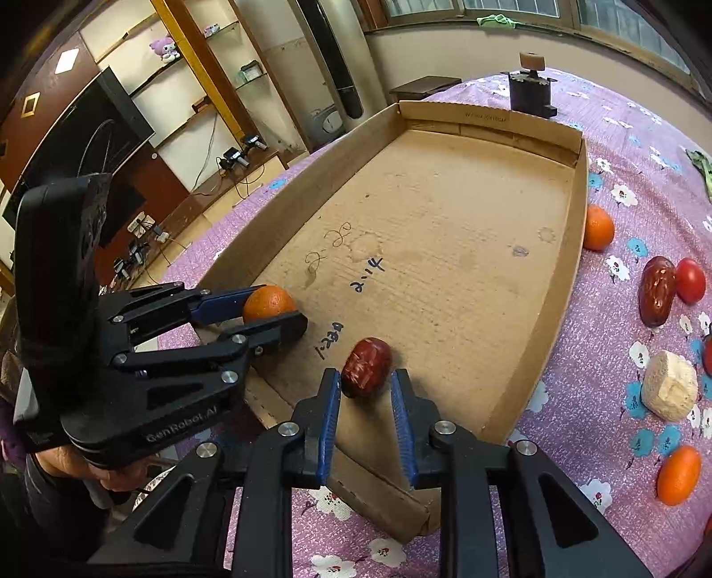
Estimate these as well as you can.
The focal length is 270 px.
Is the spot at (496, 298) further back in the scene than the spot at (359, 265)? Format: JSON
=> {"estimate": false}
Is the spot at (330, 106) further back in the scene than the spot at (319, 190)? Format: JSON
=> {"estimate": true}
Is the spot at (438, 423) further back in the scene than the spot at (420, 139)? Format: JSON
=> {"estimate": false}
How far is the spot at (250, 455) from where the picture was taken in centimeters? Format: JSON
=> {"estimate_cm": 6}
